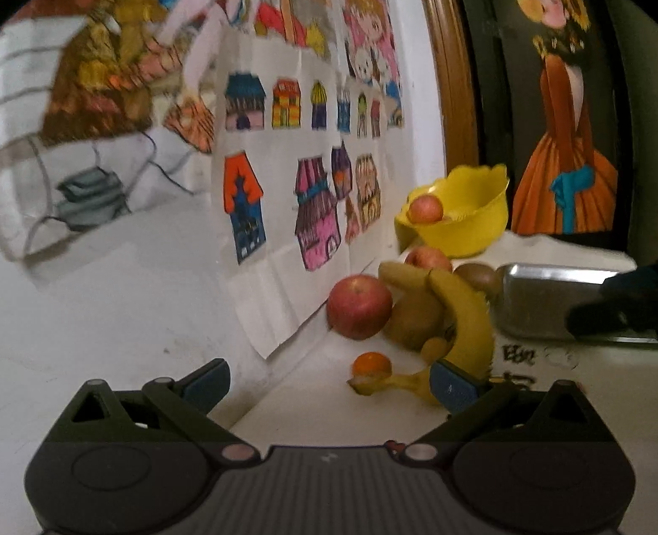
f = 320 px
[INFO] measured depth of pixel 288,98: 0.25 m
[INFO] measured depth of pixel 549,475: 0.04 m
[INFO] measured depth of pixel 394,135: 0.52 m
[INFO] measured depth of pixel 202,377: 0.11 m
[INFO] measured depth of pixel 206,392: 0.11 m
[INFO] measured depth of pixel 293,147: 0.27 m
